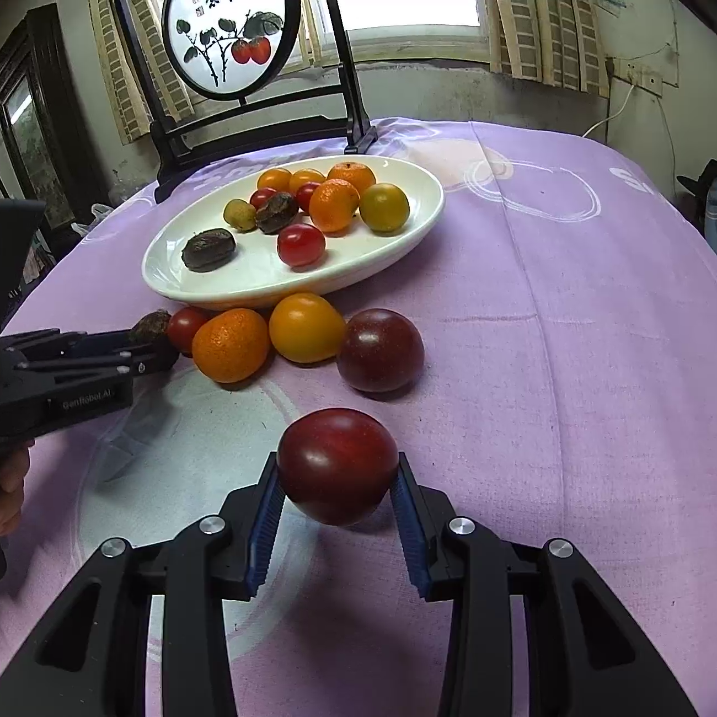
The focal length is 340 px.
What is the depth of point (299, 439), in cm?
10.5
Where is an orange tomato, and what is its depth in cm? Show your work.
Pixel: (306, 327)
Edges: (293, 361), (319, 295)
Span in the image = sqrt((319 - 293)^2 + (361 - 295)^2) = 71 px
Physical span ≈ 3.7 cm
Distance from the camera = focal length * physical span / span in the image = 340 * 3.7 / 71 = 17.7 cm
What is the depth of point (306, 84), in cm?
78.0
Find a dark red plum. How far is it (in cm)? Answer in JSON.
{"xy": [337, 466], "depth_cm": 9.9}
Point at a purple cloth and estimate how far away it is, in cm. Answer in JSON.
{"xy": [583, 330], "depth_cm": 16.2}
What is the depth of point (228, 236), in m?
0.247
